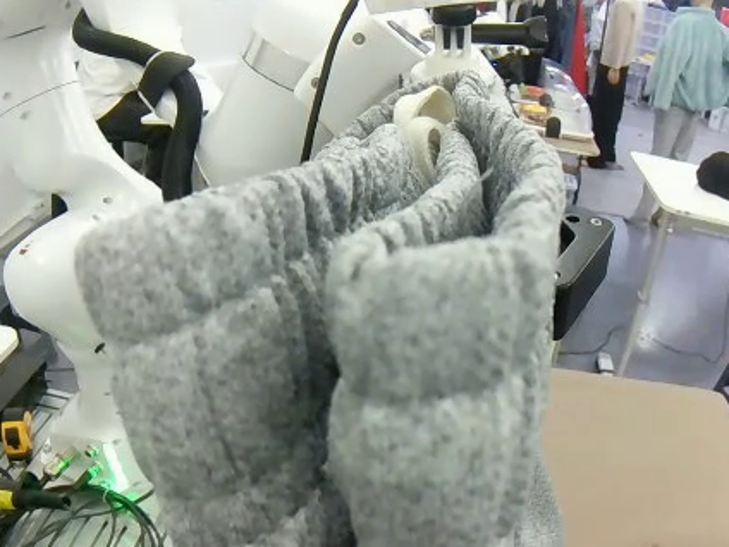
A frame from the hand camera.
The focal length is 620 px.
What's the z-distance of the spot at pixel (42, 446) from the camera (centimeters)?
84.9 cm
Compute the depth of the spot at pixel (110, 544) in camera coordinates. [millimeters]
711 mm
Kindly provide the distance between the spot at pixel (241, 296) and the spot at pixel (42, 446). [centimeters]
95.8 cm
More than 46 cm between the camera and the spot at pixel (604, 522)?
yep
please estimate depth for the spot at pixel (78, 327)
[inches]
25.3 in
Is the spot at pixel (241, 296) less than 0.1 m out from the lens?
yep
